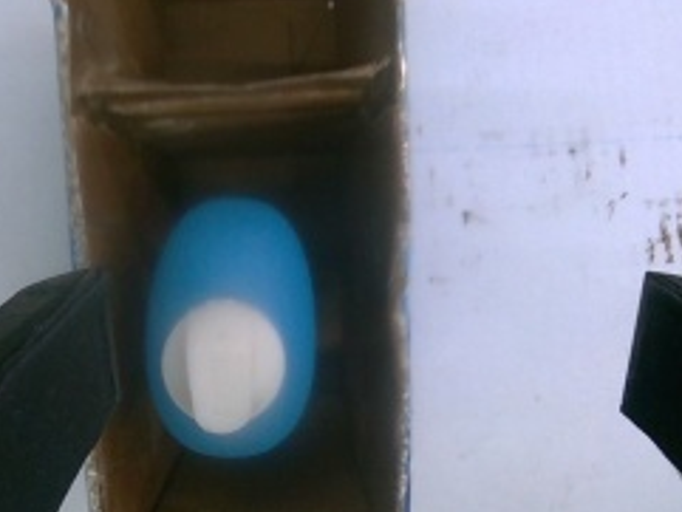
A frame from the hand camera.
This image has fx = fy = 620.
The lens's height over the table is 36.2 cm.
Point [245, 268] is 17.7 cm above the table.
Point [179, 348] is 19.8 cm above the table.
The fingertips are 24.9 cm off the table.
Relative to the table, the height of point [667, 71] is 0.0 cm.
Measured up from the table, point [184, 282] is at 17.8 cm.
